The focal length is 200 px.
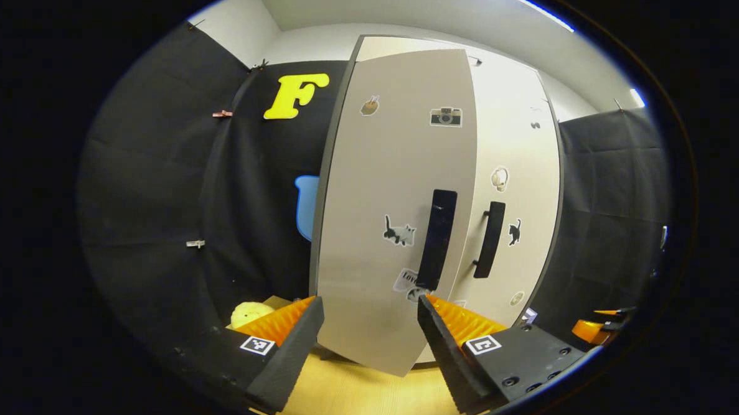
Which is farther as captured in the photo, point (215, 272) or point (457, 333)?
point (215, 272)

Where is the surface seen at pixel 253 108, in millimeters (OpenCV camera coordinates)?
(-604, -581, 783)

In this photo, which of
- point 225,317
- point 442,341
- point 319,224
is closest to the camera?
point 442,341

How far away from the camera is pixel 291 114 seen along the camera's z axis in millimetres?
793

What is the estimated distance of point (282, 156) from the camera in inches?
31.38

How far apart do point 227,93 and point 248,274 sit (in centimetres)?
110.8

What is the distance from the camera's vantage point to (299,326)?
94 mm

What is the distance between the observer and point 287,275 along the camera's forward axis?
2.652 ft

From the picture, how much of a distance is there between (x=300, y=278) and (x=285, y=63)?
4.403 feet

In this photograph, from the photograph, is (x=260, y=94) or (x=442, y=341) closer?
(x=442, y=341)

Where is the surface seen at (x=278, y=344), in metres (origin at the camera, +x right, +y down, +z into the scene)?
(-0.047, 0.081, 0.072)

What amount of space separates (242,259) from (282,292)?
26.9cm

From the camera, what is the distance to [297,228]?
0.802 metres

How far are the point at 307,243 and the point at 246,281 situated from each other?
1.402 ft

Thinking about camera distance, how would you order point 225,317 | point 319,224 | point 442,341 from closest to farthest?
point 442,341, point 319,224, point 225,317

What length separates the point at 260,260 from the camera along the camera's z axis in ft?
2.622

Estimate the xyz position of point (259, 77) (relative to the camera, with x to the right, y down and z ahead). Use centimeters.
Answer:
(-65.1, -86.7, 79.2)

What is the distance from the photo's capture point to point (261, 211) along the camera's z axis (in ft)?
2.579

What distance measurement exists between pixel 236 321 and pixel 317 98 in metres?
1.091

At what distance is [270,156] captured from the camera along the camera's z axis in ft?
2.610

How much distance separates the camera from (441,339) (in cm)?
8.1

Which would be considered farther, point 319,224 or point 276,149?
point 276,149

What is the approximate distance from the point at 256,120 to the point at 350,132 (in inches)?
29.92
